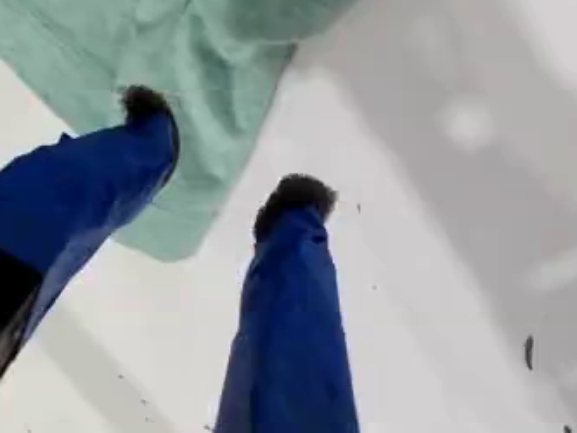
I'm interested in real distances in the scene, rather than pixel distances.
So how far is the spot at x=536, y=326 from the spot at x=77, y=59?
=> 168 mm
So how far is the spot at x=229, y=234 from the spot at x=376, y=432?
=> 86 mm
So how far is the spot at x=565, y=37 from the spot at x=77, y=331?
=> 224 mm
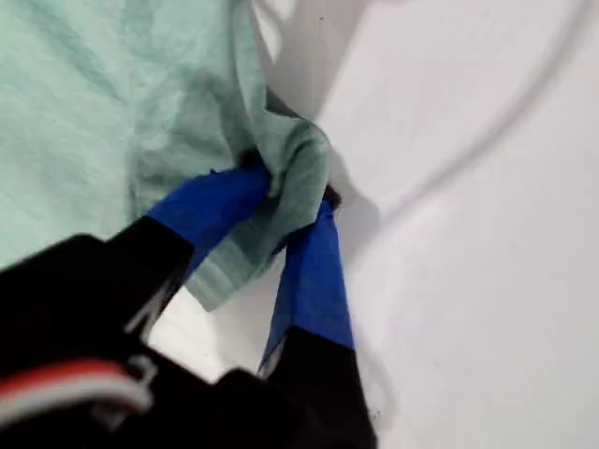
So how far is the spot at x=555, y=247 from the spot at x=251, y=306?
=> 132 mm
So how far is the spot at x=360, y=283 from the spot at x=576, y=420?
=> 111 mm
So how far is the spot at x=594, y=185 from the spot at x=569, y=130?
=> 21 mm
